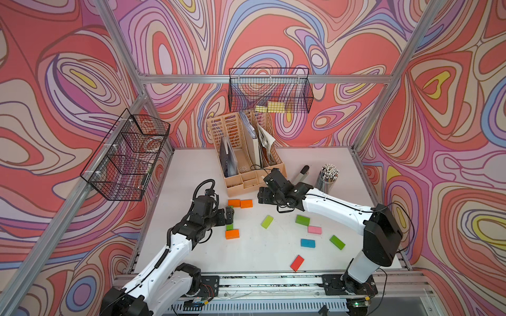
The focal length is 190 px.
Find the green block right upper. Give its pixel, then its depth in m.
(300, 219), 0.905 m
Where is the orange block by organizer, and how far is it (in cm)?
(236, 203), 96.3 cm
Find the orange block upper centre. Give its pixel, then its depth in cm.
(246, 203), 96.8 cm
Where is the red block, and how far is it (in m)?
(298, 261), 0.803 m
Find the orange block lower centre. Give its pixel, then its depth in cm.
(233, 234), 89.0 cm
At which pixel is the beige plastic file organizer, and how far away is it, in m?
(241, 146), 1.192 m
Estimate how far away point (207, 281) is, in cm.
75.2
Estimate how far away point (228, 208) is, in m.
0.760
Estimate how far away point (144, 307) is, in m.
0.391
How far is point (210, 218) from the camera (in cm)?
69.8
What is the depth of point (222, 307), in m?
0.711
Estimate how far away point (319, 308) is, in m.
0.709
